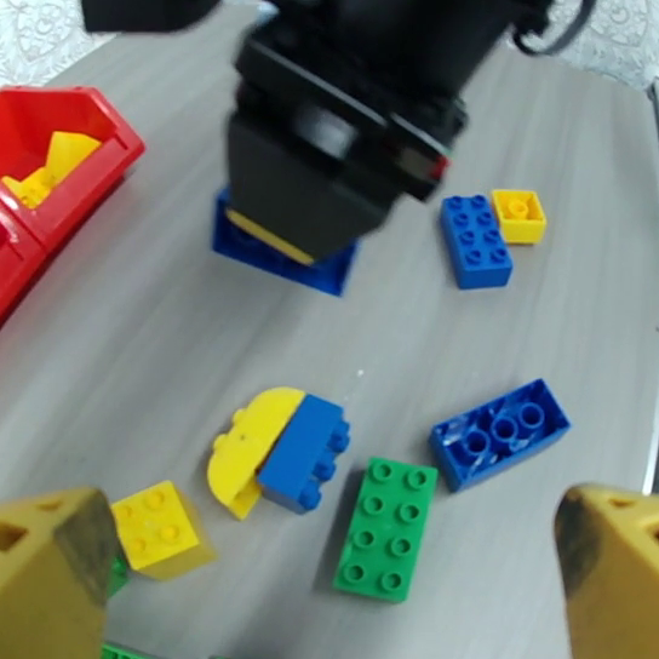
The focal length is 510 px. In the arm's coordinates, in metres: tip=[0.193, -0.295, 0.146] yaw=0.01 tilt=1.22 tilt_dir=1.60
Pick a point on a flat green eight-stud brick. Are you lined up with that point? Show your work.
Flat green eight-stud brick: pixel (385, 527)
Spot straight below the gripper: (342, 598)
Offset right in the picture ~ 0.019 m
Offset up in the picture ~ 0.030 m
Picture right, in the arm's axes = (cos(yaw), sin(yaw)) = (cos(0.01), sin(0.01)) = (1.000, 0.010)
Picture up, in the arm's axes = (-sin(yaw), cos(yaw)) = (-0.010, 1.000)
Move = offset right * picture right + offset up * picture up = 0.019 * (1.000, 0.010) + 0.030 * (-0.010, 1.000) = (0.019, 0.030) m
Target = tip + move = (0.193, -0.295) + (0.019, 0.030) = (0.212, -0.265) m
Length of the move = sqrt(0.019**2 + 0.030**2) = 0.036 m
Lined up (within 0.02 m)? 0.036 >= 0.02, so no
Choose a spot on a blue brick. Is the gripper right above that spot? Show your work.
Blue brick: pixel (500, 434)
Spot straight below the gripper: (342, 598)
Offset right in the picture ~ 0.079 m
Offset up in the picture ~ 0.074 m
Picture right, in the arm's axes = (cos(yaw), sin(yaw)) = (cos(0.01), sin(0.01)) = (1.000, 0.010)
Picture up, in the arm's axes = (-sin(yaw), cos(yaw)) = (-0.010, 1.000)
Move = offset right * picture right + offset up * picture up = 0.079 * (1.000, 0.010) + 0.074 * (-0.010, 1.000) = (0.078, 0.075) m
Target = tip + move = (0.193, -0.295) + (0.078, 0.075) = (0.271, -0.220) m
Length of the move = sqrt(0.078**2 + 0.075**2) = 0.108 m
Lined up (within 0.02 m)? 0.108 >= 0.02, so no
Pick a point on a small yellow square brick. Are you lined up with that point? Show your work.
Small yellow square brick: pixel (161, 527)
Spot straight below the gripper: (342, 598)
Offset right in the picture ~ -0.072 m
Offset up in the picture ~ 0.022 m
Picture right, in the arm's axes = (cos(yaw), sin(yaw)) = (cos(0.01), sin(0.01)) = (1.000, 0.010)
Picture up, in the arm's axes = (-sin(yaw), cos(yaw)) = (-0.010, 1.000)
Move = offset right * picture right + offset up * picture up = -0.072 * (1.000, 0.010) + 0.022 * (-0.010, 1.000) = (-0.072, 0.021) m
Target = tip + move = (0.193, -0.295) + (-0.072, 0.021) = (0.121, -0.274) m
Length of the move = sqrt((-0.072)**2 + 0.021**2) = 0.075 m
Lined up (within 0.02 m)? 0.075 >= 0.02, so no
